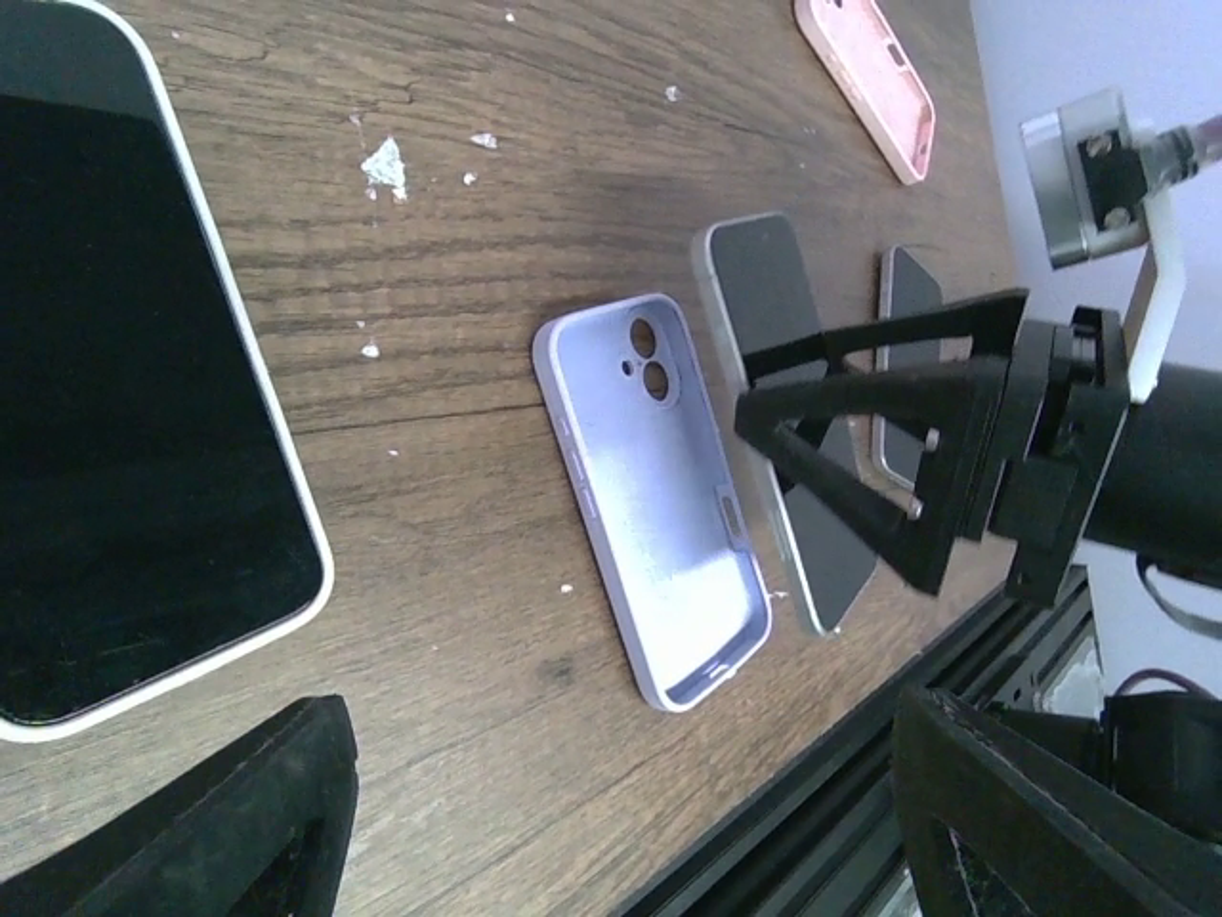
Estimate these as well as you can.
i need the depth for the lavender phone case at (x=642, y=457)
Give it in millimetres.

290 millimetres or so.

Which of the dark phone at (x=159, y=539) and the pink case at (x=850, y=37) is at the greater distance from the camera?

The pink case is farther.

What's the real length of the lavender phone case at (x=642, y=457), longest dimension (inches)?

Somewhere around 6.0 inches.

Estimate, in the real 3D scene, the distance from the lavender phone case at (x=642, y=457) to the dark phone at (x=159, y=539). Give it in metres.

Around 0.169 metres.

